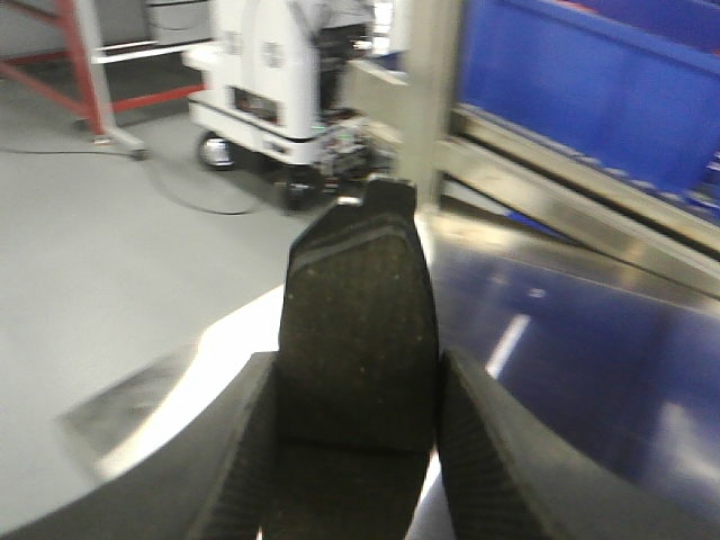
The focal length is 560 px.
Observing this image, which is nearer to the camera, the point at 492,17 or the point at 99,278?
the point at 492,17

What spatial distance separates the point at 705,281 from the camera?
0.596m

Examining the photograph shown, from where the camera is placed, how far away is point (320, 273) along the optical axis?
4.56 inches

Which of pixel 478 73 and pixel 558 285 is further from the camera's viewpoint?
pixel 478 73

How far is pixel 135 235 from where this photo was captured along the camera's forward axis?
2.137m

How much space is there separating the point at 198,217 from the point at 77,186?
621 mm

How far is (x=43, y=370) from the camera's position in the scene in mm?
1527

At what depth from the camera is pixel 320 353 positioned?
0.116 m

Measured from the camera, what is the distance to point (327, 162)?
7.488 ft

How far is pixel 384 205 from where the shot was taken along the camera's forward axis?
0.408ft

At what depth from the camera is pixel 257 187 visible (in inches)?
99.08

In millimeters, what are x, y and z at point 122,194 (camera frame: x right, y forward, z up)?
(-1022, 2405, 252)

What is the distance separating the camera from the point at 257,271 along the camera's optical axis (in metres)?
1.968

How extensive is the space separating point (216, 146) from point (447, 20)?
2075 millimetres

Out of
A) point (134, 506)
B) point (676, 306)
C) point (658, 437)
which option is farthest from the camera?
point (676, 306)

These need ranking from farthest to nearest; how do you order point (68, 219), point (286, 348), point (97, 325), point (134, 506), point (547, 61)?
1. point (68, 219)
2. point (97, 325)
3. point (547, 61)
4. point (286, 348)
5. point (134, 506)

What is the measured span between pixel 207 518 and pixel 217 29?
2.334 m

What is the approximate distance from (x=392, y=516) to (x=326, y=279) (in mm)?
52

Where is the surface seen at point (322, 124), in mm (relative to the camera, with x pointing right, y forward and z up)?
(-147, 2198, 508)

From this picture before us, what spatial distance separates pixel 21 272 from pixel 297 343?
211.8 centimetres

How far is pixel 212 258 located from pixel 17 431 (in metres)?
0.842

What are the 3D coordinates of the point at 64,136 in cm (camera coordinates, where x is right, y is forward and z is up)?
(-151.7, 288.3, 59.8)

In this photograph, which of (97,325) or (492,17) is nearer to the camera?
(492,17)
